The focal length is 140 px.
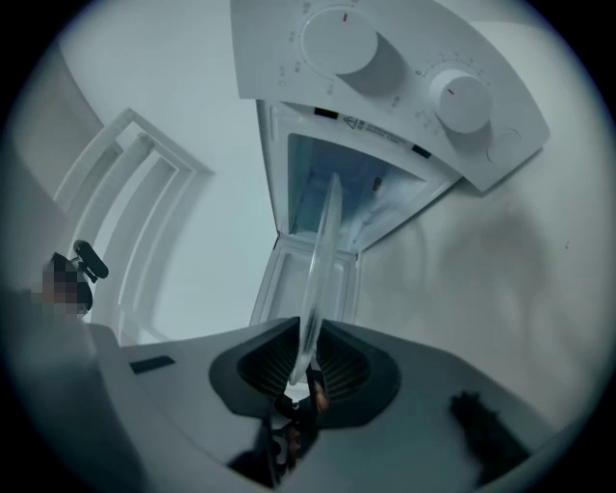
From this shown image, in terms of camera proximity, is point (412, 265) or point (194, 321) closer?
point (412, 265)

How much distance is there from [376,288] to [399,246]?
102mm

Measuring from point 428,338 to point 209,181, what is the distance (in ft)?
3.52

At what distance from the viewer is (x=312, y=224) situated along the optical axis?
41.1cm

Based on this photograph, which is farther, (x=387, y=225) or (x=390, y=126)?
(x=387, y=225)

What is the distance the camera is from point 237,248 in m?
0.62

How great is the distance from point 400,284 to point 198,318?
75.5cm

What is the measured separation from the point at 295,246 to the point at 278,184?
0.20m

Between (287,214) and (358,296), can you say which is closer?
(287,214)

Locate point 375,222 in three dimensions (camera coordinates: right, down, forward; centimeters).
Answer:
(13.1, -5.1, 27.0)

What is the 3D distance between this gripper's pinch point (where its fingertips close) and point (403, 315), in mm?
184

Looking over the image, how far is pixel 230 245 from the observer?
2.042ft

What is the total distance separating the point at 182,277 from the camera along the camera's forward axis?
21.89 inches

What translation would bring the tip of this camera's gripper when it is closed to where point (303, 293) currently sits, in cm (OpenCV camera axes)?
(-0.8, 6.0, 25.2)

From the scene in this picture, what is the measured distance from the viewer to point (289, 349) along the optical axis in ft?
0.30

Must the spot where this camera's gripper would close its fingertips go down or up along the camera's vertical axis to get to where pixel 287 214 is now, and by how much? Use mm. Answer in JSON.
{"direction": "up", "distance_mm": 124}

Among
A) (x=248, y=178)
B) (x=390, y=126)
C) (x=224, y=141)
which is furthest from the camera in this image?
(x=248, y=178)

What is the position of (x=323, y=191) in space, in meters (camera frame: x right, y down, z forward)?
(0.048, -0.195, 0.470)

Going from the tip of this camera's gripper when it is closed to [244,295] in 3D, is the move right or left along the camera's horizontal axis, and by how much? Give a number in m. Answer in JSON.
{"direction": "left", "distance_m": 0.267}

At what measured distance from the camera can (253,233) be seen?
647 millimetres

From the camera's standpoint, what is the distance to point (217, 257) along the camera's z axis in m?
0.60

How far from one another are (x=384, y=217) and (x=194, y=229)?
32.35 inches

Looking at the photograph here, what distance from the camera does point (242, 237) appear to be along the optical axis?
0.64m

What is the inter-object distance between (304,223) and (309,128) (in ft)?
0.95

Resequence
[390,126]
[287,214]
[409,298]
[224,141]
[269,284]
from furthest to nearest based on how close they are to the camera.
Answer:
[224,141] → [269,284] → [287,214] → [409,298] → [390,126]

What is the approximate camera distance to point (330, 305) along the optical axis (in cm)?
35.7

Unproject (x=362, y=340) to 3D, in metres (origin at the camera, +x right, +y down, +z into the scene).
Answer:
(0.029, 0.050, 0.069)
